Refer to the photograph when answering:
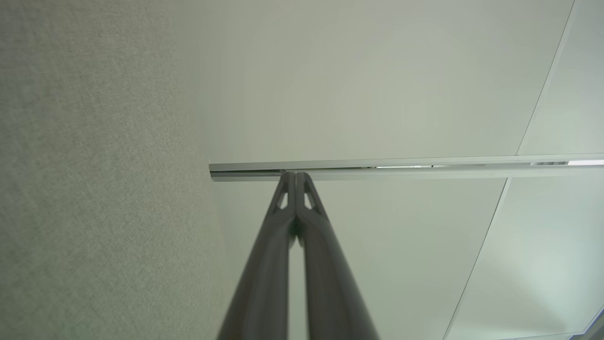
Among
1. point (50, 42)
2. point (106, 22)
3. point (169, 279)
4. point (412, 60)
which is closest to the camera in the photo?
point (50, 42)

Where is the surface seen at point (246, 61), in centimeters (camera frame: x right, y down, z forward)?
(-14.7, -27.3, 61.6)

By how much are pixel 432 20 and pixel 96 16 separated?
25.49 inches

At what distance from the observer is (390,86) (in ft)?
2.00

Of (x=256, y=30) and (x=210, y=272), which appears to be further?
(x=256, y=30)

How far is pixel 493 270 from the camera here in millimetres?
797

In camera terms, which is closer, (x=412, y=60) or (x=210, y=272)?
(x=210, y=272)

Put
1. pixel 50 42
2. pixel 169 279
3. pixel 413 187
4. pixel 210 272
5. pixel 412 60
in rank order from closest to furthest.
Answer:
pixel 50 42 < pixel 169 279 < pixel 210 272 < pixel 412 60 < pixel 413 187

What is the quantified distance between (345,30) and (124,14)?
492 mm

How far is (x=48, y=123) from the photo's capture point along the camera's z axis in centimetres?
13.5

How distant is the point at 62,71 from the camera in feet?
0.47

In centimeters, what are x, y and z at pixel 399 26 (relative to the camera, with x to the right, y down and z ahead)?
(24.1, -33.4, 55.3)

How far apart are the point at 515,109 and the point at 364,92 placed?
16.40 inches

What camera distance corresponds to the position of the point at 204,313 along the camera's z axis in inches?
12.95

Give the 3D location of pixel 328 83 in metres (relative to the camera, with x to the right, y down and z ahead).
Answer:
(0.074, -0.218, 0.628)

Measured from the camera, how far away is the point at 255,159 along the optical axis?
0.72 meters

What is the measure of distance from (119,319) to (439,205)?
81.0 centimetres

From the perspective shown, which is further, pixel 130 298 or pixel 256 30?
pixel 256 30

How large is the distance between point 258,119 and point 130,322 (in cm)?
55.7

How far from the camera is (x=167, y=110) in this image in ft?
0.89

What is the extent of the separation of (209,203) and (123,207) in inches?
7.23

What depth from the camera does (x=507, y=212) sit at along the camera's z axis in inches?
28.74

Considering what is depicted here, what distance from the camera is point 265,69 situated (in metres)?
0.62
